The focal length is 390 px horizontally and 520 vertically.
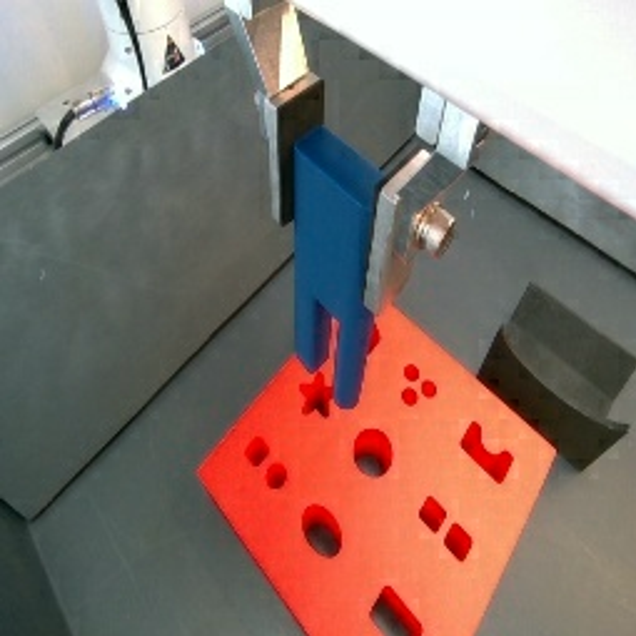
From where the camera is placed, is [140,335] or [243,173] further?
[243,173]

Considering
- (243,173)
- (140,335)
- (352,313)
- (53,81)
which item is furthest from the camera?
(53,81)

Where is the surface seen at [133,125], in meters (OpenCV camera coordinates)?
(-0.196, -0.153, 0.409)

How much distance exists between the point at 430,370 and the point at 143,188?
1.092ft

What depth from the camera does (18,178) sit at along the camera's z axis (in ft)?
1.18

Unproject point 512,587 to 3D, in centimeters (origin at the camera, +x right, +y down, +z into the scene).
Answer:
(17.2, 17.8, 34.3)

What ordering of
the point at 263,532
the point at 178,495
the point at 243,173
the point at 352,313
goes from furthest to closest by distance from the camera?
the point at 243,173 → the point at 178,495 → the point at 263,532 → the point at 352,313

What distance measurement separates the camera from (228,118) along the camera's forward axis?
0.46 m

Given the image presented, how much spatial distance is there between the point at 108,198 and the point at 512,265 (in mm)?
484

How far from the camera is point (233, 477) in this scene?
1.125 ft

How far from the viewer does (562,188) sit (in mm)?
517

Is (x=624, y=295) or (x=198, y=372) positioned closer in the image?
(x=198, y=372)

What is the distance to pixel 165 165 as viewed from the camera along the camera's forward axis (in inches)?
16.87

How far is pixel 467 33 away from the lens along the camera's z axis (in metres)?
0.07

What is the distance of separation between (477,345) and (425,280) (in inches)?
3.52

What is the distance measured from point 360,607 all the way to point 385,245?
0.832 ft

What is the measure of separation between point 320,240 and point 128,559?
33.5 cm

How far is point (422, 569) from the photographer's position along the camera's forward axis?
0.31 meters

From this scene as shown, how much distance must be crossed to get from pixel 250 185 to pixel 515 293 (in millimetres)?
343

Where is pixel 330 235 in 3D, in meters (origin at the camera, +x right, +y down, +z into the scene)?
(0.005, -0.023, 0.143)

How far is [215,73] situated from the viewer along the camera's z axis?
0.45 metres

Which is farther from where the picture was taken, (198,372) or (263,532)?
(198,372)

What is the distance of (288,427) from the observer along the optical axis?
362 millimetres
